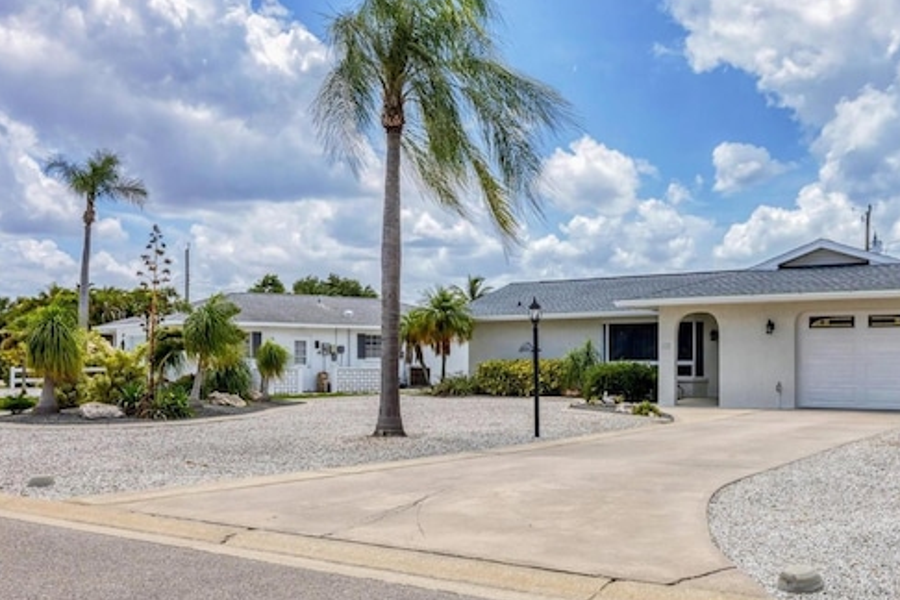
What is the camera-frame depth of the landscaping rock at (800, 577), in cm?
559.8
